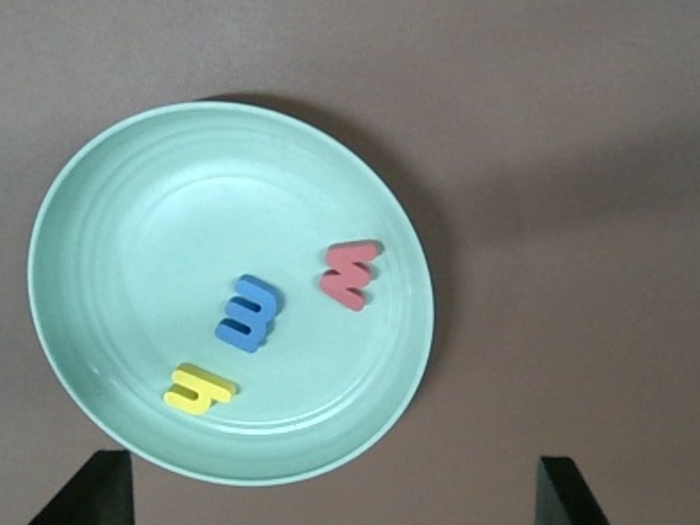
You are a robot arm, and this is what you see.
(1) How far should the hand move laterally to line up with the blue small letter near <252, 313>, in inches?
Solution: Left: 2.1 in
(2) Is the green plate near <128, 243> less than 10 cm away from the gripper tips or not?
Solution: No
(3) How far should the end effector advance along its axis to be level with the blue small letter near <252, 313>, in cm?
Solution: 18.3 cm
